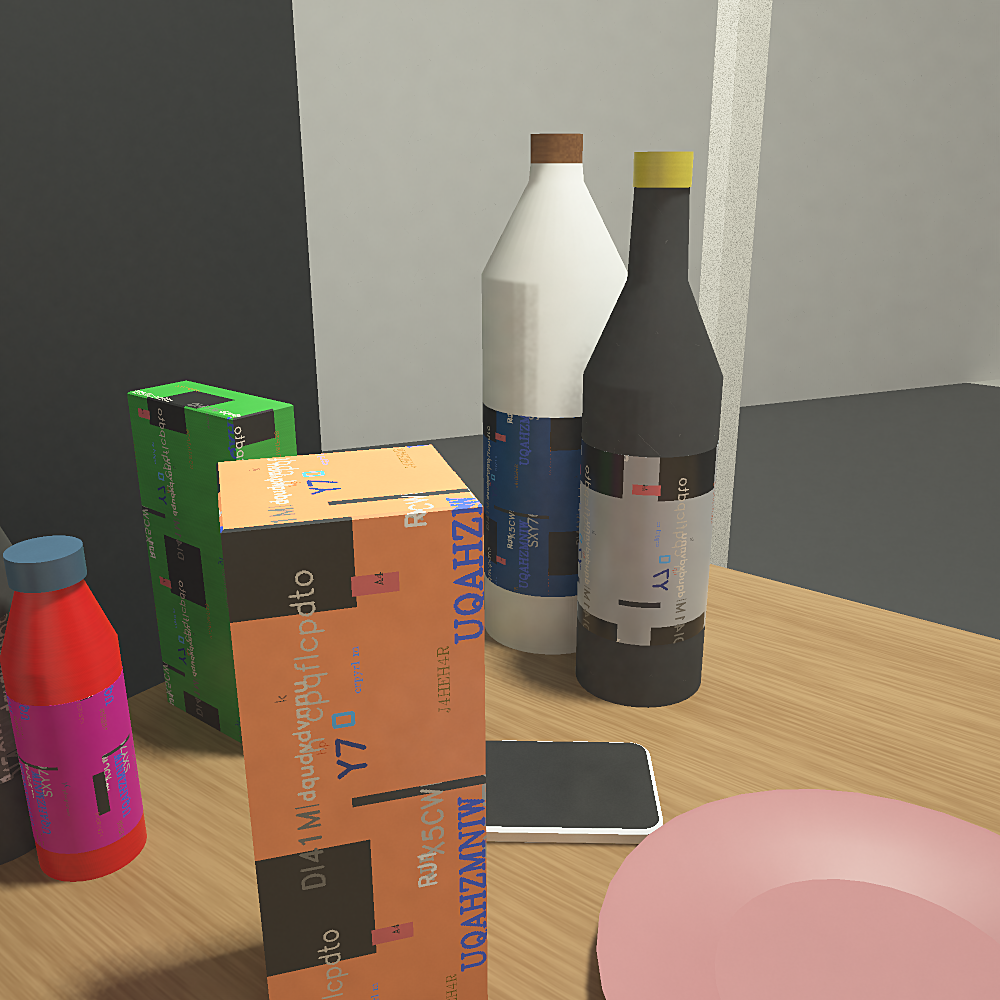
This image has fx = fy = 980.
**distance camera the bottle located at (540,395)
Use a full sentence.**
The bottle located at (540,395) lies at roughly 56.7 centimeters from the camera.

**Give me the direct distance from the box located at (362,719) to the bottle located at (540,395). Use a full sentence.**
Going straight from the box located at (362,719) to the bottle located at (540,395) covers 30.5 centimeters.

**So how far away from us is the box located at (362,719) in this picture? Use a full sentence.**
Relative to the camera, the box located at (362,719) sits at a depth of 29.8 centimeters.

